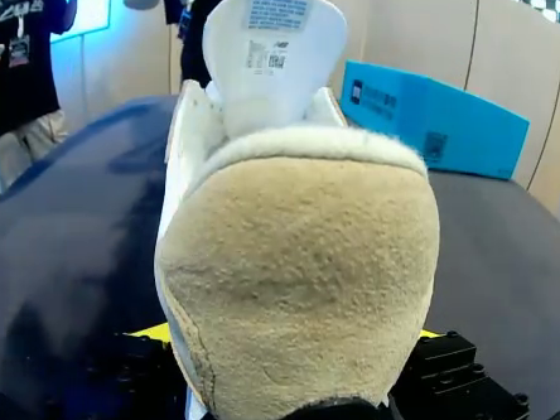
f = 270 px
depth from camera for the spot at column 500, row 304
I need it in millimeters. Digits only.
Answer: 152
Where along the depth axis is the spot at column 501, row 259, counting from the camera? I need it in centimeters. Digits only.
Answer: 20.0
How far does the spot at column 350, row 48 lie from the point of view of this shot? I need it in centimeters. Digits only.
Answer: 148.7
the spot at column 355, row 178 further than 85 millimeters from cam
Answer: No.
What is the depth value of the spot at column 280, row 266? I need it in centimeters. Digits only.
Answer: 4.9
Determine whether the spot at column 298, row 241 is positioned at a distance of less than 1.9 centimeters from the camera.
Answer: No.
